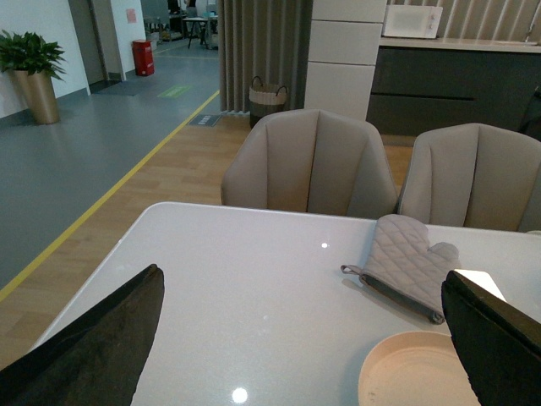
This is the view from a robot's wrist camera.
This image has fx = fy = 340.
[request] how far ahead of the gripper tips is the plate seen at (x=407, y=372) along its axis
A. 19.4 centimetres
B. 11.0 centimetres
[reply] A.
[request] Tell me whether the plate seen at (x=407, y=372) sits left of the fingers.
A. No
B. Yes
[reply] A.
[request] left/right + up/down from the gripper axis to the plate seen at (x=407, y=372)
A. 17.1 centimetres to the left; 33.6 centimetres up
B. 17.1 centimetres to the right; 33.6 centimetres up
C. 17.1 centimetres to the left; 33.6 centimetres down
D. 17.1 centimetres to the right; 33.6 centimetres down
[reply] D.
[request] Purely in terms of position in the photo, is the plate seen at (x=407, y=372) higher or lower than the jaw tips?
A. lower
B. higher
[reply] A.
